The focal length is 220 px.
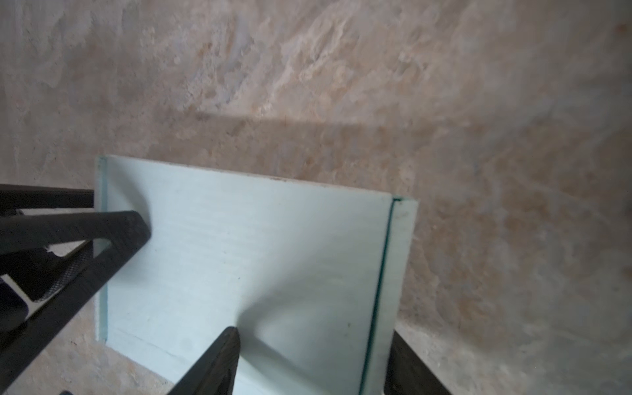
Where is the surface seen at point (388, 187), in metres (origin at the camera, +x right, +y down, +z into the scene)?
(0.042, -0.012, 0.110)

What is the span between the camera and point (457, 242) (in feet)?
0.337

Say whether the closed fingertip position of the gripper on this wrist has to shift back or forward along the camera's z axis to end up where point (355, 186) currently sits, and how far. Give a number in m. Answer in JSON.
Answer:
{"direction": "forward", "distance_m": 0.021}

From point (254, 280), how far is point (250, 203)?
29mm

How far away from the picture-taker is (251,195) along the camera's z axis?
0.088 meters

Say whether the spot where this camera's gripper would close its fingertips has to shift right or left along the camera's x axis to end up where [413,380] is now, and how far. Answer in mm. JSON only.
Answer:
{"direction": "right", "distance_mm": 33}

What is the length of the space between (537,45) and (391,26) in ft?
0.189

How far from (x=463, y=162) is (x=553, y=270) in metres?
0.054

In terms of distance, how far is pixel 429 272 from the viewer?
0.107 m

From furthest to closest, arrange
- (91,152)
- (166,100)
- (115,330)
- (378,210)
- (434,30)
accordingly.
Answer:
(91,152) > (166,100) > (115,330) > (434,30) > (378,210)

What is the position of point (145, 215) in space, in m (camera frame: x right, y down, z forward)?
(-0.078, 0.001, 0.109)

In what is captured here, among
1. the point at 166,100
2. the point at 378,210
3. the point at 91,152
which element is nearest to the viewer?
the point at 378,210

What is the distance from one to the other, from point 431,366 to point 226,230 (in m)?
0.117

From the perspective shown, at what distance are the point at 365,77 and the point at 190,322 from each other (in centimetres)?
13.8

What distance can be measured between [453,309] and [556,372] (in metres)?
0.044

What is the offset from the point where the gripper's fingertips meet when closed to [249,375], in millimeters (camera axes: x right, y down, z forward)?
(-23, 14, 1)

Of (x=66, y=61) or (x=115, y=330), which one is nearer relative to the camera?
(x=115, y=330)

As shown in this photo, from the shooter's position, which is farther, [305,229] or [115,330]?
[115,330]

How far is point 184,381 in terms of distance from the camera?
0.066m

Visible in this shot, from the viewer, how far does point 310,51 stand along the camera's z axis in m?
0.118

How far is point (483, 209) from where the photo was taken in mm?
98

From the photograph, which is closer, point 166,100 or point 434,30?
point 434,30

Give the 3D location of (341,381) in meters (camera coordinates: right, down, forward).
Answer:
(0.014, 0.057, 0.081)

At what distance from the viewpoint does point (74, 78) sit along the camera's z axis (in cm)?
18.2

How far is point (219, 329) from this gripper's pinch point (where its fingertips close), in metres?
0.037

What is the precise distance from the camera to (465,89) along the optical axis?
3.83 inches

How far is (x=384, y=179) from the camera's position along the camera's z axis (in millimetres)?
111
